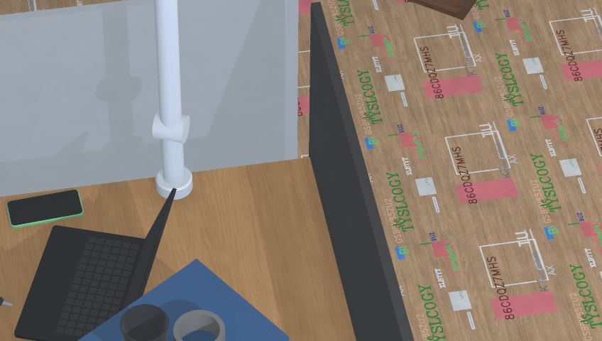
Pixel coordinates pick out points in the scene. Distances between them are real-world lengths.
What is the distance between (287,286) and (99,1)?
5.950 feet

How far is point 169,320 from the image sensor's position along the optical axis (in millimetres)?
3940

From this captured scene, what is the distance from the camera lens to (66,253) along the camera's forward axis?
174.46 inches

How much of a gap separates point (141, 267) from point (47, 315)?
0.722 feet

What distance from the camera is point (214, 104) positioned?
15.874 feet

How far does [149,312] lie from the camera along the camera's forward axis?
3.837 m

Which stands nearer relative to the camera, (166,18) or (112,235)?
(166,18)

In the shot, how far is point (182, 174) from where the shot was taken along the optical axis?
4.532m

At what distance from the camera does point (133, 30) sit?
15.179ft

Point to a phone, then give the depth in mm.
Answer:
(45, 208), 4523 mm

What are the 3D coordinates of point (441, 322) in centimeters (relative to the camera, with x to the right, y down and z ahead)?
(34.5, 37.1, 518.1)

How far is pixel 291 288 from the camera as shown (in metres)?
4.386

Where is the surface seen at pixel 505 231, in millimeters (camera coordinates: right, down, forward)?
(522, 156, 5383)

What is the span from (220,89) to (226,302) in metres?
0.943

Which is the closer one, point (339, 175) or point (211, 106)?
point (339, 175)

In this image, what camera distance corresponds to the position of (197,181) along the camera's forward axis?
4.591m

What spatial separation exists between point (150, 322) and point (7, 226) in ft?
2.459

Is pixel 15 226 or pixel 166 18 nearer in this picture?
pixel 166 18
